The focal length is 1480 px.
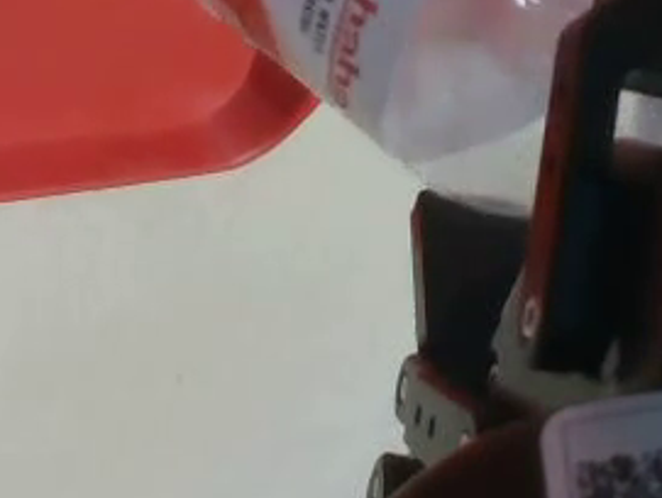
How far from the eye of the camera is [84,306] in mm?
490

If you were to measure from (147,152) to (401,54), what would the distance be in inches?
8.84

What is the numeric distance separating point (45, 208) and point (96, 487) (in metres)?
0.15

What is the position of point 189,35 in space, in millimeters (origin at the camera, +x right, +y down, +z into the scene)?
(-42, -63, 435)

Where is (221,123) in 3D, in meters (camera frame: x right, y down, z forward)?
(-0.034, -0.039, 0.461)

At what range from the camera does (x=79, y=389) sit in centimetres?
51.6

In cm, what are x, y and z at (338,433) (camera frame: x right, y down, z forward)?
(0.3, 8.2, 66.7)

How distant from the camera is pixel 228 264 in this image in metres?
0.53

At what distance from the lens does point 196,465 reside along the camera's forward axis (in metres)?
0.60

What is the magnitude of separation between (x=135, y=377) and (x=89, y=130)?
132 millimetres

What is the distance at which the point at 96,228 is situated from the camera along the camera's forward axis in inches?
18.45

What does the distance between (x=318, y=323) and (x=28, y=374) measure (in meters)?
0.14

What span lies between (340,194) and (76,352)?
0.12 metres

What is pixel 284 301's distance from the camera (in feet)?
1.87

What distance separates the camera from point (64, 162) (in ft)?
1.39

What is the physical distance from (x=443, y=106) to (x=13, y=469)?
1.083 ft

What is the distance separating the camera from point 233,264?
20.95 inches

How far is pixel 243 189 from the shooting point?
0.51 metres
